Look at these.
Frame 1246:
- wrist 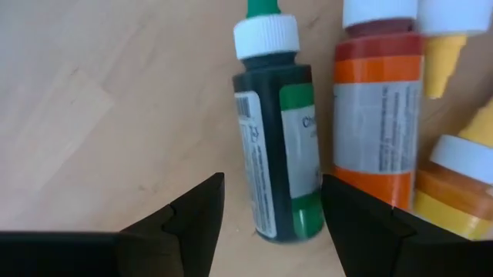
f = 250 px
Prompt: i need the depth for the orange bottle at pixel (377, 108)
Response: Around 9.7cm.

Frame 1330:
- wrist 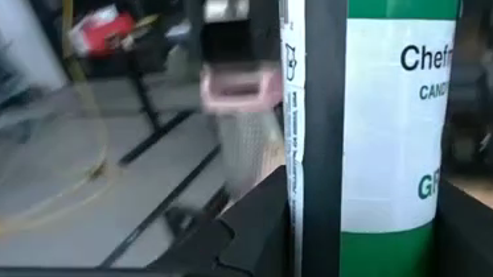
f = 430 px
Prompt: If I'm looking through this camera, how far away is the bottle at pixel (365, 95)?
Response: Around 6.9cm.

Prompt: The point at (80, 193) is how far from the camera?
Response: Around 284.6cm.

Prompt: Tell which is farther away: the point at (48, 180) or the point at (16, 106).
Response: The point at (16, 106).

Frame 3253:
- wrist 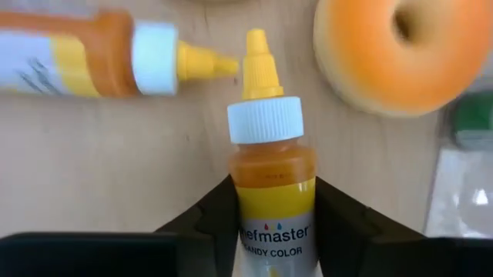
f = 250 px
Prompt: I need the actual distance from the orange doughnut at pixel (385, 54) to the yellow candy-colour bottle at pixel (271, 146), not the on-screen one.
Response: Around 6.8cm.

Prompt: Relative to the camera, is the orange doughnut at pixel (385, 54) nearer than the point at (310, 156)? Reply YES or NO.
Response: NO.

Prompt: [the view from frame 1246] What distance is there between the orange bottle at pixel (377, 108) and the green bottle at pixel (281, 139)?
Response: Around 3.9cm.

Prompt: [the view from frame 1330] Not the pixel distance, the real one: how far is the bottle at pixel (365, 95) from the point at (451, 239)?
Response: Around 3.0cm.

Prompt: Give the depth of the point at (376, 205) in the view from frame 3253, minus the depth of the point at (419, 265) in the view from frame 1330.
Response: 5.8cm.

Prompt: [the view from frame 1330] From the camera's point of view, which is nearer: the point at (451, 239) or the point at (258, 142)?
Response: The point at (451, 239).

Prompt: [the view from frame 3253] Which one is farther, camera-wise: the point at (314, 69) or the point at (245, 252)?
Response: The point at (314, 69).

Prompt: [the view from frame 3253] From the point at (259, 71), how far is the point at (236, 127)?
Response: Around 2.1cm.

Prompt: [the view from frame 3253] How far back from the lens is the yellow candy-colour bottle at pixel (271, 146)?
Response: Around 8.4cm.

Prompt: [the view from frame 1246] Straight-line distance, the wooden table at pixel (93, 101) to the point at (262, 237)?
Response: Around 11.5cm.

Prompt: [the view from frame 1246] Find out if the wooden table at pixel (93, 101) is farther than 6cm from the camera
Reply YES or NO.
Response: YES.

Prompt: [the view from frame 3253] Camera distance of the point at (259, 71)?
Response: Around 8.6cm.

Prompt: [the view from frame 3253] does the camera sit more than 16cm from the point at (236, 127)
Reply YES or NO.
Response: NO.

